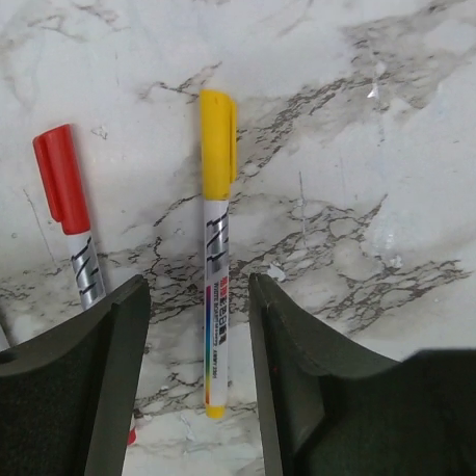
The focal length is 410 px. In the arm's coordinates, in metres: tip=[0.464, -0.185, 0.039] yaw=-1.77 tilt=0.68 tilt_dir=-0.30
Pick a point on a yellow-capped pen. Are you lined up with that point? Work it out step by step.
Yellow-capped pen: at (216, 238)
Spot straight below the gripper: (195, 262)
Gap right in the picture: about 0.009 m
Gap up in the picture: about 0.013 m
Picture right, in the arm's axes = (cos(yaw), sin(yaw)) = (cos(-1.77), sin(-1.77)) = (-0.198, -0.980)
Picture up, in the arm's axes = (-sin(yaw), cos(yaw)) = (0.980, -0.198)
Move = gap right * picture right + gap up * picture up = 0.009 * (-0.198, -0.980) + 0.013 * (0.980, -0.198) = (0.011, -0.011) m
New position = tip + move = (0.464, -0.185) + (0.011, -0.011) = (0.475, -0.196) m
Length of the move = sqrt(0.011^2 + (-0.011)^2) = 0.016 m
Lined up (within 0.02 m)? 0.016 < 0.02, so yes
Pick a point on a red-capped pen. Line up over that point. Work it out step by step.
Red-capped pen: at (68, 191)
Spot straight below the gripper: (195, 262)
Gap right in the picture: about -0.048 m
Gap up in the picture: about 0.032 m
Picture right, in the arm's axes = (cos(yaw), sin(yaw)) = (cos(-1.77), sin(-1.77)) = (-0.198, -0.980)
Picture up, in the arm's axes = (-sin(yaw), cos(yaw)) = (0.980, -0.198)
Move = gap right * picture right + gap up * picture up = -0.048 * (-0.198, -0.980) + 0.032 * (0.980, -0.198) = (0.041, 0.041) m
New position = tip + move = (0.464, -0.185) + (0.041, 0.041) = (0.505, -0.144) m
Length of the move = sqrt(0.041^2 + 0.041^2) = 0.058 m
Lined up already (within 0.02 m)? 0.058 >= 0.02, so no
